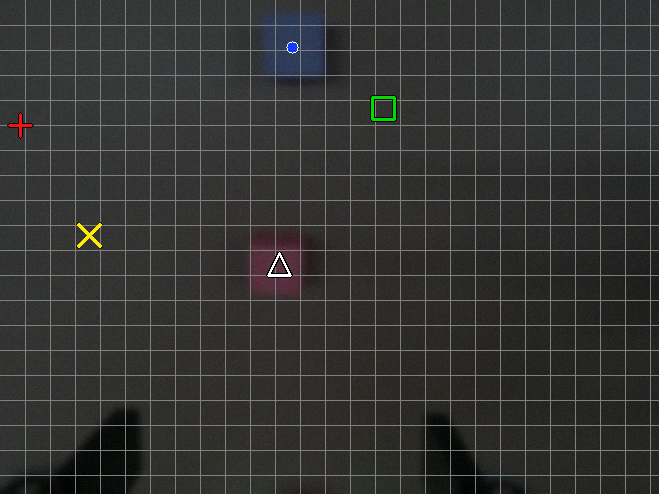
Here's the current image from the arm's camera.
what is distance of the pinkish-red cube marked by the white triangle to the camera 54.4 centimeters
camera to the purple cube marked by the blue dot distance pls 48.2 centimeters
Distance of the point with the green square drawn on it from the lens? 55.4 centimeters
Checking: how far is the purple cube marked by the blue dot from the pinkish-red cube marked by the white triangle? 22.8 centimeters
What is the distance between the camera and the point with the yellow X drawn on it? 59.9 centimeters
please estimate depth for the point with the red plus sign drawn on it 56.3 centimeters
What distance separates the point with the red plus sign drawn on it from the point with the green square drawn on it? 43.3 centimeters
